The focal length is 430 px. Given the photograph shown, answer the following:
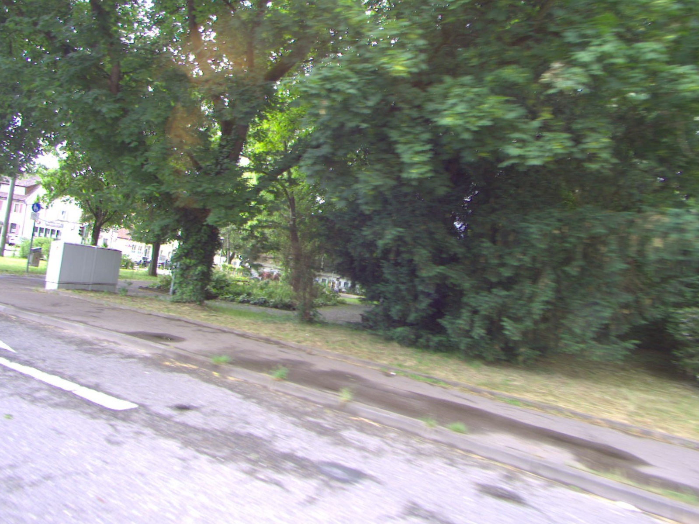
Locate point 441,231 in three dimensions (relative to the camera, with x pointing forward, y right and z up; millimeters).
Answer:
(7446, 1580, 506)

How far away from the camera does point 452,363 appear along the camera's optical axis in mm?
8172

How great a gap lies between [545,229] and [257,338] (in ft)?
17.5

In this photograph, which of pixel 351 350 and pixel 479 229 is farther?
pixel 351 350

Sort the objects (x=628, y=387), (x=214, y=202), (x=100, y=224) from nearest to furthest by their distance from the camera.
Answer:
(x=628, y=387)
(x=214, y=202)
(x=100, y=224)

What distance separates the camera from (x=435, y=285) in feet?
25.6

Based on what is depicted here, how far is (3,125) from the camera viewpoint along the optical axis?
14.6m

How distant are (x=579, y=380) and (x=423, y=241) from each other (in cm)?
376

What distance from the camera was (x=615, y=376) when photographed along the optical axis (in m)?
8.12

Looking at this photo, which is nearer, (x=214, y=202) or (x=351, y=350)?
(x=351, y=350)

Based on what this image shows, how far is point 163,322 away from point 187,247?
10.1ft

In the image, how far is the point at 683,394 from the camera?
23.7ft

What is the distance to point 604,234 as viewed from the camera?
229 inches

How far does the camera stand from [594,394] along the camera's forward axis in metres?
6.72

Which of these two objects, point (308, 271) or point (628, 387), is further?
point (308, 271)

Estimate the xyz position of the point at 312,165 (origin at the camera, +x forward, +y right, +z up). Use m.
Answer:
(6.43, -0.56, 1.38)

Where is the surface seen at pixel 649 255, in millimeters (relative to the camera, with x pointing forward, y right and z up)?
(5886, 4017, 84)

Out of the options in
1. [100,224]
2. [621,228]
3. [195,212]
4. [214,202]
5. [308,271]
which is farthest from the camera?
[100,224]

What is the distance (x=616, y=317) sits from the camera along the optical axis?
23.4 feet

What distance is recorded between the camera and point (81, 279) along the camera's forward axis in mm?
12173

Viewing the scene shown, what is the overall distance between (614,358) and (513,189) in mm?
3201

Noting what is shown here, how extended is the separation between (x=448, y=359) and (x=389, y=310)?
7.04ft

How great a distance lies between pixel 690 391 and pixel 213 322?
897 centimetres
